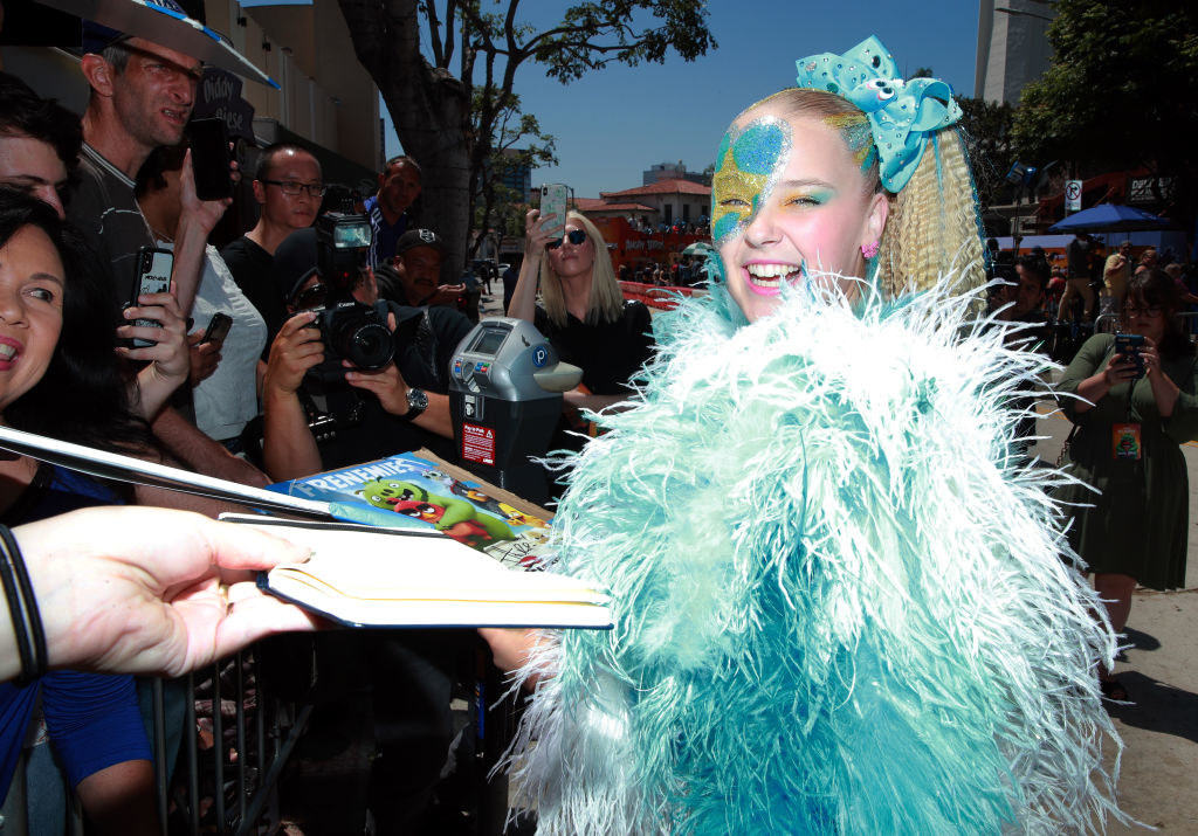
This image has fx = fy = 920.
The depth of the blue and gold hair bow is three feet.
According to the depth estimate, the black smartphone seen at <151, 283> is four feet from the camera.
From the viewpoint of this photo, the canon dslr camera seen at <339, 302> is four feet away.
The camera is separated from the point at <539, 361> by four feet.
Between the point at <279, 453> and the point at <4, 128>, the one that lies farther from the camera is the point at <279, 453>.
